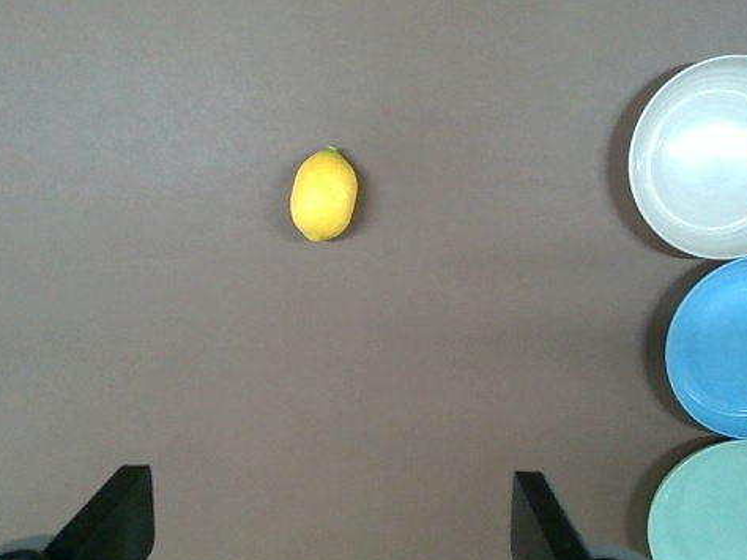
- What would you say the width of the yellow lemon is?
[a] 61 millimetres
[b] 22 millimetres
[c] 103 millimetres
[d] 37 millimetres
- a
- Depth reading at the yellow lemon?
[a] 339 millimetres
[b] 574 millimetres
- b
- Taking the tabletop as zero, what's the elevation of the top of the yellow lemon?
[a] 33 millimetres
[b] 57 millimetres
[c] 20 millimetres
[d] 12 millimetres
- b
